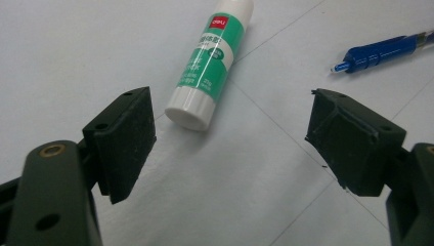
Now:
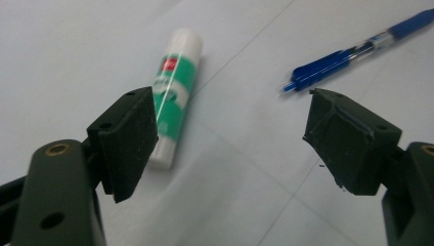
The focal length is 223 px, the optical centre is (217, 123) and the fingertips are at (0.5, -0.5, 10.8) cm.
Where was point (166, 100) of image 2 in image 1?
[213, 57]
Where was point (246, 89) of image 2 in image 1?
[293, 63]
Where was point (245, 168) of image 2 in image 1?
[283, 144]
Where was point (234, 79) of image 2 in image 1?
[282, 51]
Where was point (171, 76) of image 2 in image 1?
[220, 34]
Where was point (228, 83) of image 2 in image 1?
[275, 55]
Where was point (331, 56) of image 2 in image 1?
[393, 40]
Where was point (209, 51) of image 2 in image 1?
[257, 20]
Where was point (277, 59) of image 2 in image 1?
[331, 38]
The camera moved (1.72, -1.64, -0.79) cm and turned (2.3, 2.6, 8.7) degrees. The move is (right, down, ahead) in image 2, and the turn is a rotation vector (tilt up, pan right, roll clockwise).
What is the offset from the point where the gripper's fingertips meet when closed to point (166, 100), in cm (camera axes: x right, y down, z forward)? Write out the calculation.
In image 1: (213, 57)
Lens distortion: small
With the camera's turn undone = (213, 57) rotated by (-2.3, -2.6, -8.7) degrees = (194, 69)
Disparity in y = 69 - 100 = -31 px
Pixels from centre = 69 - 123 = -54 px
Depth = (focal length * move down - pixels from centre * move ahead) / disparity = (223 * (-1.64) - (-54) * (-0.79)) / (-31) = (-365.72 - 42.66) / (-31) = -408.38 / (-31) = 13.2 cm
Right of the camera = (x - centre x) * depth / focal length = (166 - 217) * 13.2 / 223 = -3.0 cm
Down from the camera = (y - centre y) * depth / focal length = (100 - 123) * 13.2 / 223 = -1.4 cm
From the fingertips = (right, down, depth) - fingertips = (-3.0, -1.4, 13.2) - (0.5, -0.5, 10.8) = (-3.5, -0.9, 2.4) cm
If I closed now, would that point be between the fingertips? no
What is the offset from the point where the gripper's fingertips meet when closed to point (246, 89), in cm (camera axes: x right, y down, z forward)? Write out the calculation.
In image 1: (293, 63)
Lens distortion: small
With the camera's turn undone = (293, 63) rotated by (-2.3, -2.6, -8.7) degrees = (272, 63)
Disparity in x = 272 - 246 = 26 px
Pixels from centre = 272 - 217 = 55 px
Depth = (focal length * move right - pixels from centre * move ahead) / disparity = (223 * 1.72 - 55 * (-0.79)) / 26 = (383.56 - (-43.45)) / 26 = 427.01 / 26 = 16.4 cm
Right of the camera = (x - centre x) * depth / focal length = (246 - 217) * 16.4 / 223 = 2.1 cm
Down from the camera = (y - centre y) * depth / focal length = (89 - 123) * 16.4 / 223 = -2.5 cm
From the fingertips = (right, down, depth) - fingertips = (2.1, -2.5, 16.4) - (0.5, -0.5, 10.8) = (1.6, -2.0, 5.6) cm
If I closed now, would that point be between the fingertips? no
